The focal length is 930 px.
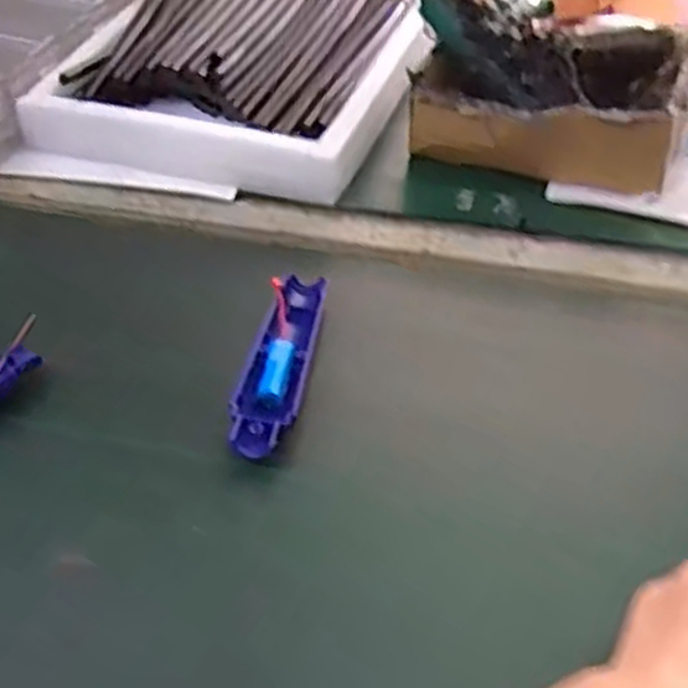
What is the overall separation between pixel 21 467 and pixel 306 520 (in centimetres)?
17.6

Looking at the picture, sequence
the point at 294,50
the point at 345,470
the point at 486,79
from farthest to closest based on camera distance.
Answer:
the point at 294,50 > the point at 486,79 > the point at 345,470

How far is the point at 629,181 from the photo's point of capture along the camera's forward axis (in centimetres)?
73.2

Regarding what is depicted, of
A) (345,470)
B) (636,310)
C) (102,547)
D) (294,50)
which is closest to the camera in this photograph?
(102,547)

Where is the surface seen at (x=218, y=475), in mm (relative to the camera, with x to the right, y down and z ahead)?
(-73, 76, 529)

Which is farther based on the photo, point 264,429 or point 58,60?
point 58,60

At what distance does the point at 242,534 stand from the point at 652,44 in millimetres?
561

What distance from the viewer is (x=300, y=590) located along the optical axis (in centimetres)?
57.9

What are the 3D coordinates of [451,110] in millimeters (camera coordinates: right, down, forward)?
(82, -180, 727)

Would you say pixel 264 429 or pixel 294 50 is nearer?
pixel 264 429

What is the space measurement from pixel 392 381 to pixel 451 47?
32.6 cm

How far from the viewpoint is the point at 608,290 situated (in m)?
0.680

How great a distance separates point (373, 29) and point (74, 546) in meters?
0.594

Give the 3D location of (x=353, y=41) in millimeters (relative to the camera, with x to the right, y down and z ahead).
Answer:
(8, -285, 882)

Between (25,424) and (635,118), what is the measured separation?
0.484m

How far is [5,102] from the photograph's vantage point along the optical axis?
75.0 centimetres

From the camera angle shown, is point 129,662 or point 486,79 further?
point 486,79

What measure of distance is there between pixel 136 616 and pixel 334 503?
139 millimetres

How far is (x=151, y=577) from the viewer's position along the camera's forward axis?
0.522m

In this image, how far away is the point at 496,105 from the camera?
2.346ft

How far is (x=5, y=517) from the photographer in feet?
1.714

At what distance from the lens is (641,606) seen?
422 millimetres

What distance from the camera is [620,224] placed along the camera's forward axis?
0.736m
